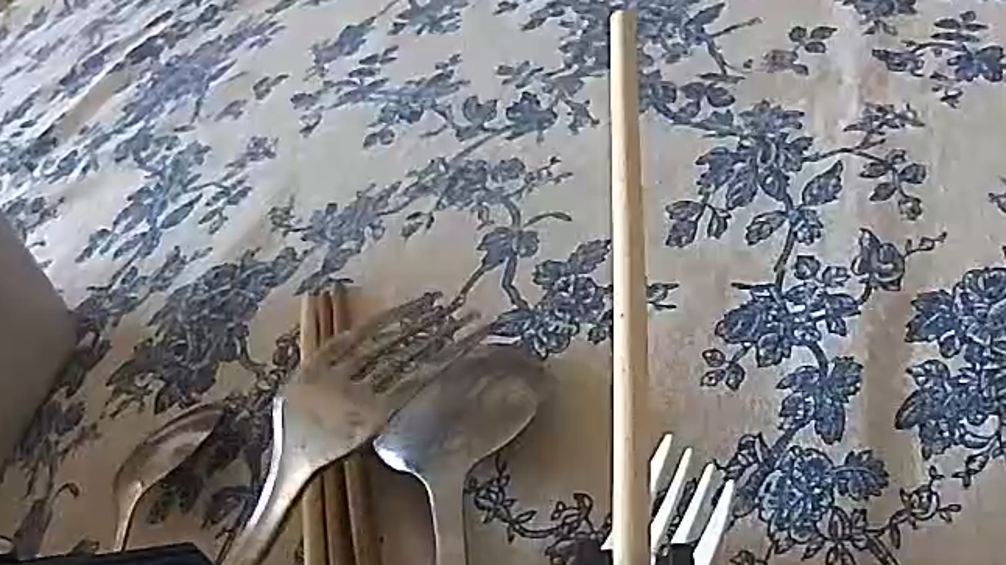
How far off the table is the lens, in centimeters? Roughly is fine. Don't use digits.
Seventeen centimetres
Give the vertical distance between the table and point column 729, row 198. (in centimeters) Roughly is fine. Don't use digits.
Zero centimetres
